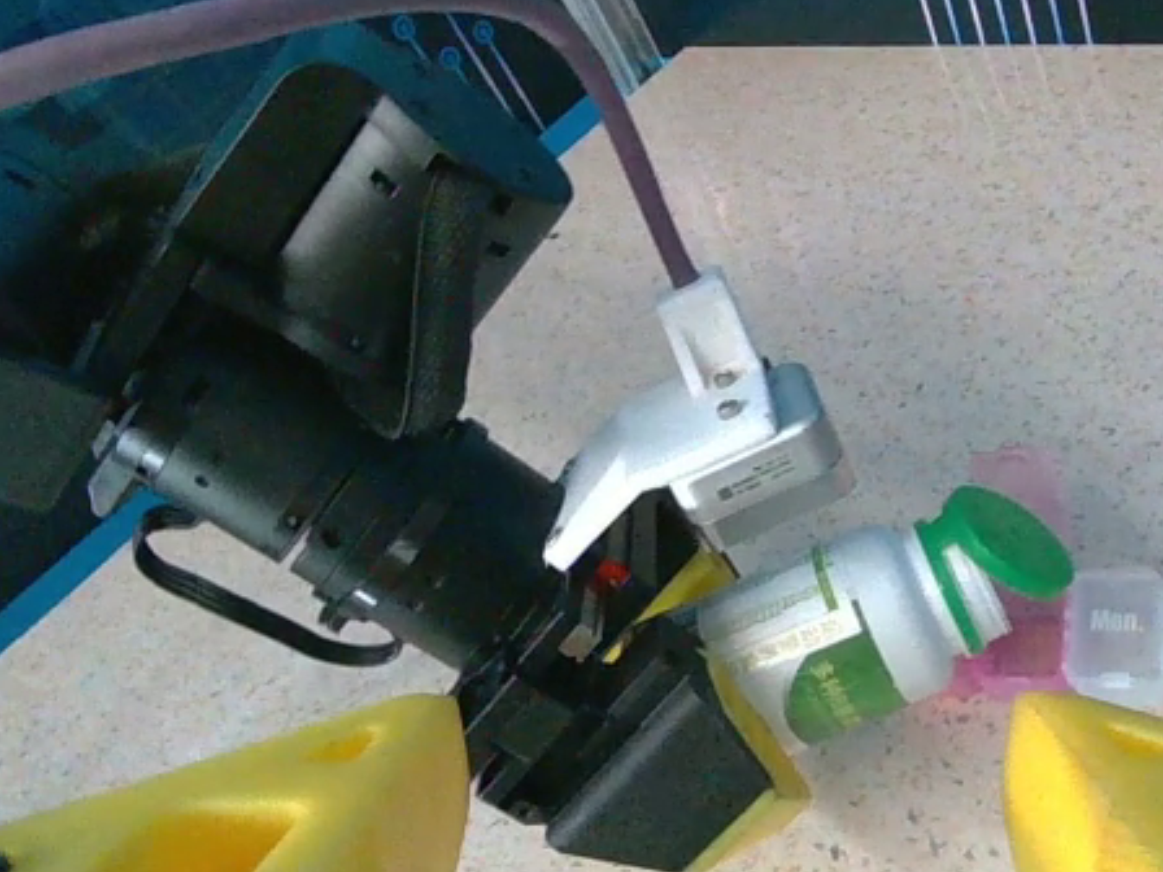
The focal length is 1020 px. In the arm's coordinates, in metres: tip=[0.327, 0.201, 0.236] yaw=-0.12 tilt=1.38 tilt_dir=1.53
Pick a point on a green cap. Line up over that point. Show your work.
Green cap: pixel (1011, 543)
Spot straight below the gripper: below the image
Offset right in the image ~ 0.023 m
Offset up in the image ~ 0.133 m
Image right, in the arm's axes = (cos(yaw), sin(yaw)) = (cos(-0.12), sin(-0.12)) = (0.993, -0.120)
Image up, in the arm's axes = (-sin(yaw), cos(yaw)) = (0.120, 0.993)
Move = offset right * image right + offset up * image up = 0.023 * (0.993, -0.120) + 0.133 * (0.120, 0.993) = (0.039, 0.129) m
New position = tip + move = (0.327, 0.201) + (0.039, 0.129) = (0.366, 0.330) m
Length of the move = sqrt(0.039**2 + 0.129**2) = 0.135 m
Lined up to begin with (within 0.02 m)? 0.135 >= 0.02, so no
